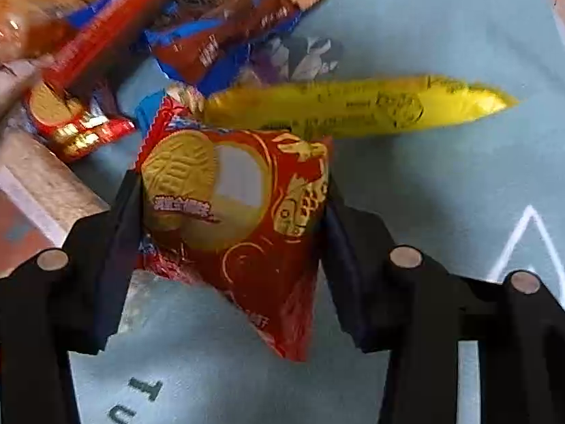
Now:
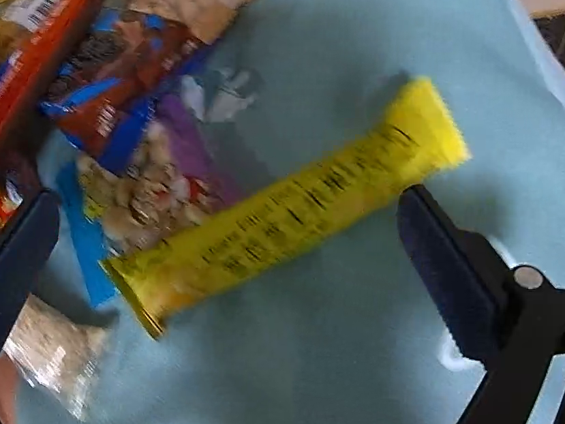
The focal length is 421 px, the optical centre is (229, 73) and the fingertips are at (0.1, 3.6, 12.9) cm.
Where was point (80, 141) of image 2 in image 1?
[174, 71]
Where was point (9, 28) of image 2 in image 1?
out of view
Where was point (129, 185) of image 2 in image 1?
[216, 116]
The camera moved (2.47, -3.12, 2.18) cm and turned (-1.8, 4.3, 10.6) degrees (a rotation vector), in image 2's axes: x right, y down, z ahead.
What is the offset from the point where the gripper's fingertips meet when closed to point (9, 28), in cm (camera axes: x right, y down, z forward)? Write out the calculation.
In image 1: out of view, so can't triangulate
Depth ≈ 25.6 cm
Right of the camera ≈ -14.9 cm
Down from the camera ≈ -3.0 cm
Offset = (right, down, depth) - fingertips = (-14.9, -3.0, 25.6) - (0.1, 3.6, 12.9) = (-15.0, -6.6, 12.7) cm
Is that point where the fingertips would close? no
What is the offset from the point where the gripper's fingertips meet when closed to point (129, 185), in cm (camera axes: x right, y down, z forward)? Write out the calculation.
In image 1: (216, 116)
Lens distortion: small
Corrected for the turn = (216, 116) rotated by (1.8, -4.3, -10.6) degrees = (191, 107)
Parallax in y = 107 - 185 = -78 px
Pixels from centre = 107 - 73 = 34 px
Depth = (focal length * move down - pixels from centre * move ahead) / parallax = (421 * (-3.12) - 34 * 2.18) / (-78) = (-1313.52 - 74.12) / (-78) = -1387.64 / (-78) = 17.8 cm
Right of the camera ≈ -4.4 cm
Down from the camera ≈ 5.0 cm
Offset = (right, down, depth) - fingertips = (-4.4, 5.0, 17.8) - (0.1, 3.6, 12.9) = (-4.5, 1.4, 4.9) cm
Is that point where the fingertips would close? no
